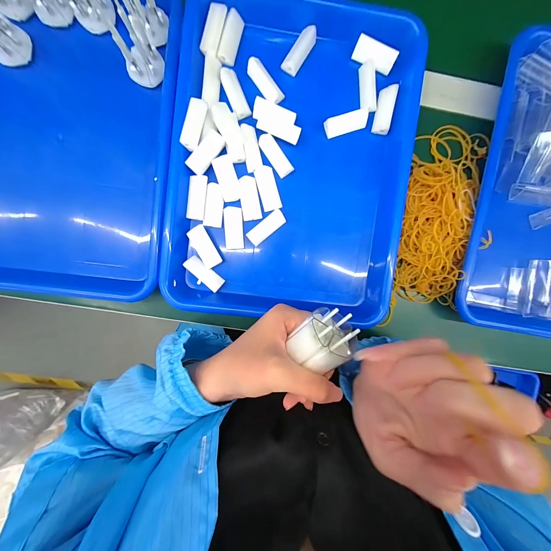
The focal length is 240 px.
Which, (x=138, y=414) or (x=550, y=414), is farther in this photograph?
(x=550, y=414)

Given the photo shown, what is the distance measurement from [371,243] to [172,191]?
0.742 ft

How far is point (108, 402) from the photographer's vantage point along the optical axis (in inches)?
9.57

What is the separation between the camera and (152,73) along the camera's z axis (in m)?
0.250

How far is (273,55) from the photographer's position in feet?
0.851

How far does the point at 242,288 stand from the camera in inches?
10.91

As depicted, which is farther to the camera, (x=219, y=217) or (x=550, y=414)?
(x=550, y=414)

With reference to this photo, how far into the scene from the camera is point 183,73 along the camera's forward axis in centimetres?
23.8

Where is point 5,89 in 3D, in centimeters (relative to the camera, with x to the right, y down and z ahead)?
(-29.7, -20.4, 26.0)

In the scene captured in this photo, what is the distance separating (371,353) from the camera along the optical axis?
14.1 cm

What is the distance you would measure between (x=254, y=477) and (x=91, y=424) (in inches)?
8.11

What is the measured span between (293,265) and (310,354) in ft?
0.436

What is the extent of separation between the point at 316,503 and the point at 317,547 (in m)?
0.019

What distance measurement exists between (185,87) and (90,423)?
364 mm

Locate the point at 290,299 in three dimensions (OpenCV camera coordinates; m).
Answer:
(0.018, 0.028, 0.284)

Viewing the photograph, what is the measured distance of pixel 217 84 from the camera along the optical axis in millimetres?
252

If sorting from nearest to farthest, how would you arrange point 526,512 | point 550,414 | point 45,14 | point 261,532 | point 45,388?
point 261,532
point 526,512
point 45,14
point 45,388
point 550,414

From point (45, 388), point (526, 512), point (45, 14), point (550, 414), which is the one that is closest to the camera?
point (526, 512)

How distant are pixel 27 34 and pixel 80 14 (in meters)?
0.059

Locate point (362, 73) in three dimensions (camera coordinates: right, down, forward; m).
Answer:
(0.095, -0.220, 0.257)

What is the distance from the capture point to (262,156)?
0.261 meters

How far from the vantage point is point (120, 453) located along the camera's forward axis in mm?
244

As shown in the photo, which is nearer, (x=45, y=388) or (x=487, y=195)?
(x=487, y=195)
